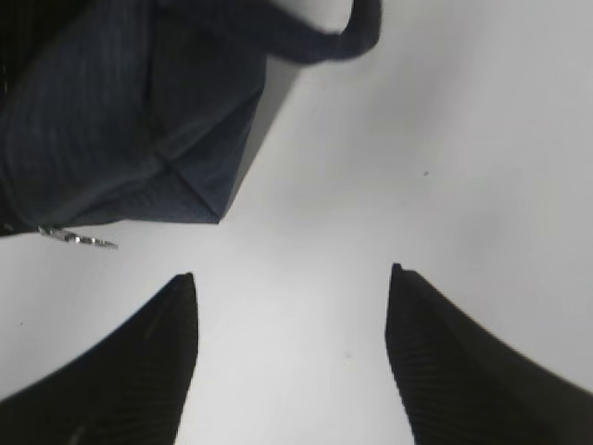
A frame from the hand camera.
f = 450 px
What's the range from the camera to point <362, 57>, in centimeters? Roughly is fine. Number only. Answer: 32
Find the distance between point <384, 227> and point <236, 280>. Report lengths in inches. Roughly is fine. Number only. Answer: 4
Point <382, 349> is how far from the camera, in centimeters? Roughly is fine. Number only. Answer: 30
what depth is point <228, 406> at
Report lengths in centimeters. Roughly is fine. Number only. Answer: 30
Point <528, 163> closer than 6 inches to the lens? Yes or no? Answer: no
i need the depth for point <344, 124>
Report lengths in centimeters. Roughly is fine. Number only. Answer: 31
